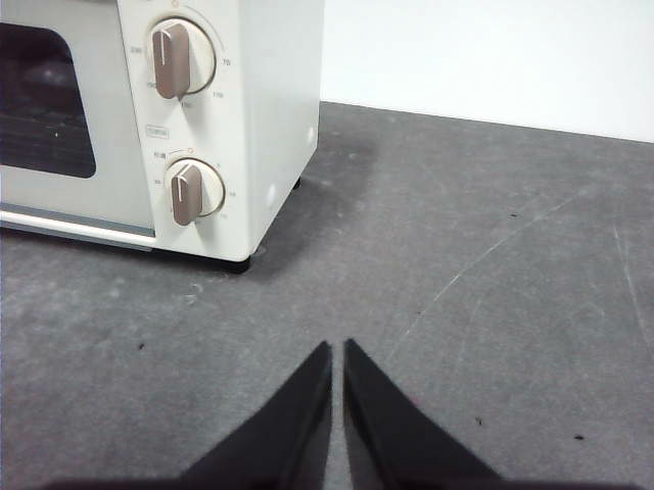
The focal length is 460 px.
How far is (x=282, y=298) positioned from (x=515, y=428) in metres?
0.162

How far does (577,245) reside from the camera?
408 mm

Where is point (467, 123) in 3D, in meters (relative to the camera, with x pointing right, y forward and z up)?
(0.192, 0.672, 0.176)

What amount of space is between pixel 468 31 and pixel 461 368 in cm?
50.3

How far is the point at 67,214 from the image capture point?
31.3 centimetres

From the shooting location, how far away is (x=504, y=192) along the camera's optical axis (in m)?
0.486

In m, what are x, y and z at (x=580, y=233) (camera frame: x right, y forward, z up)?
(0.226, 0.427, 0.010)

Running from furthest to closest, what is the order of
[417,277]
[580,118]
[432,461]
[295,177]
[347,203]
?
[580,118] > [347,203] > [295,177] > [417,277] > [432,461]

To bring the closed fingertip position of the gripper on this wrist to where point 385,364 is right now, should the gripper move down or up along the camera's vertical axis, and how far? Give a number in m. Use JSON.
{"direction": "down", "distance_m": 0.043}

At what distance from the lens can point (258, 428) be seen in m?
0.078

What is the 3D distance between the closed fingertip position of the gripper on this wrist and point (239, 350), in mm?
167

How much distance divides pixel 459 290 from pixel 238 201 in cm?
17.3

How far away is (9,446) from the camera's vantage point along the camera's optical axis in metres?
0.214

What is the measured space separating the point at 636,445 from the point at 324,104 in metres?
0.576

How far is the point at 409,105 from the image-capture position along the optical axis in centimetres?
68.4

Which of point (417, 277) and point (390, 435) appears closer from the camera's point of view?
point (390, 435)

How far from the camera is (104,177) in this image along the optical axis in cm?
28.9

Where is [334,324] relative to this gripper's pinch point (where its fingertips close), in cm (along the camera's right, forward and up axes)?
(-0.1, 17.8, -2.3)

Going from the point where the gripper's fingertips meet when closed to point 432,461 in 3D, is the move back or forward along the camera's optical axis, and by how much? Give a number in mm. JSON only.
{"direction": "back", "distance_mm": 55}

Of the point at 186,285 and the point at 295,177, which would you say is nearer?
the point at 186,285

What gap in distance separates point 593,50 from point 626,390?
1.638ft

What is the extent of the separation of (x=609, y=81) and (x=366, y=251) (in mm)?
474

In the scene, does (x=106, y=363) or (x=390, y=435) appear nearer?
(x=390, y=435)

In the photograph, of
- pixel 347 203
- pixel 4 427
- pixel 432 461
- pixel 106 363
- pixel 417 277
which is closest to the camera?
pixel 432 461

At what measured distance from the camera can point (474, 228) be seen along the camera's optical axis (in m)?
0.418

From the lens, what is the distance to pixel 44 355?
0.858 ft

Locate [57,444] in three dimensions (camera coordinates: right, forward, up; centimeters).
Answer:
(-13.1, 21.8, -9.5)
